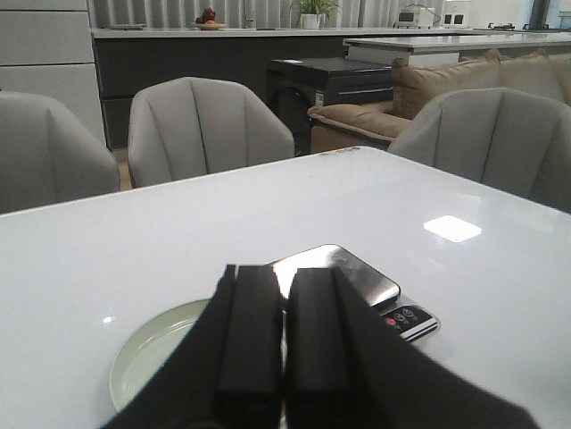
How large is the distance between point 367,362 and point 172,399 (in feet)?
0.105

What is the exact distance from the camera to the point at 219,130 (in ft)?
4.292

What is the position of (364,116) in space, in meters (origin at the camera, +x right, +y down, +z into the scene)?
(0.340, -0.338, 1.902)

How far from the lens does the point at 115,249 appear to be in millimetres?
684

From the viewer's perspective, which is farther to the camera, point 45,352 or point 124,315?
point 124,315

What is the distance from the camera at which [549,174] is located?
110.7 cm

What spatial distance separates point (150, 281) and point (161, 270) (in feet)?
0.097

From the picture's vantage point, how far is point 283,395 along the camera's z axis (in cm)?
8.0

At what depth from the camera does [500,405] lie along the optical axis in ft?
0.212

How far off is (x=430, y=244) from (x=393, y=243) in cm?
6.0

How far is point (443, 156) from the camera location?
122.8cm

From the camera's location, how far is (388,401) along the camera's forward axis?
6.5 cm

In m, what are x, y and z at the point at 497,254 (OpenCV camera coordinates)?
(0.330, 0.093, 0.689)

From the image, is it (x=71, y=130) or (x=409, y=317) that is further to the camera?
(x=71, y=130)

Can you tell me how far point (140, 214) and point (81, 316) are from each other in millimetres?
290

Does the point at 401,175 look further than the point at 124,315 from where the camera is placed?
Yes

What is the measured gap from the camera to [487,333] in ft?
1.701

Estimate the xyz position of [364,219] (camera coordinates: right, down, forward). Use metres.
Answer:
(0.143, 0.045, 0.798)

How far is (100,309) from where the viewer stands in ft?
1.797

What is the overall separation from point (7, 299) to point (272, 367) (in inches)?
24.09

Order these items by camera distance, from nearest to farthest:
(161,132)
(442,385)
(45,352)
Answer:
1. (442,385)
2. (45,352)
3. (161,132)

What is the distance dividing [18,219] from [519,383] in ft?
2.604

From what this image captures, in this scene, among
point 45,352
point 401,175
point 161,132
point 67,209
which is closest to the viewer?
point 45,352
